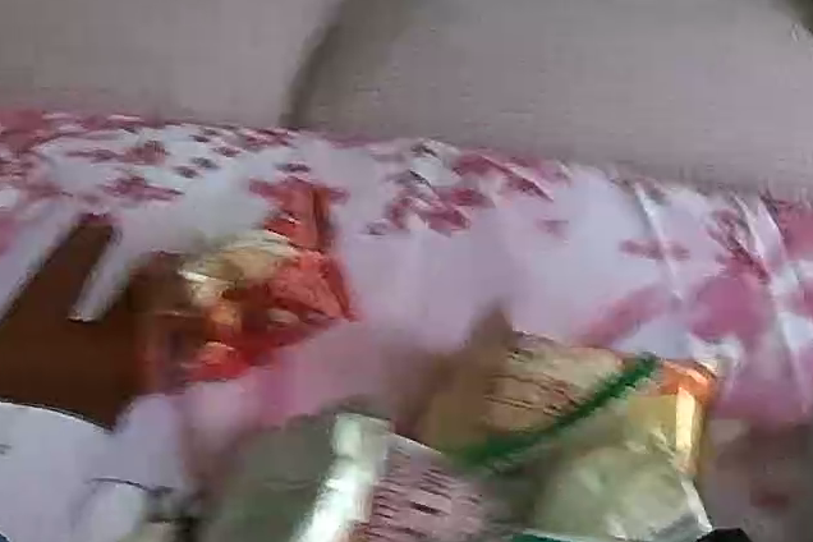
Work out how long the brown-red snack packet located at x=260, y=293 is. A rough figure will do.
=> 8 cm.
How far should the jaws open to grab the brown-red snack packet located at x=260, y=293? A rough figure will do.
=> 4 cm.
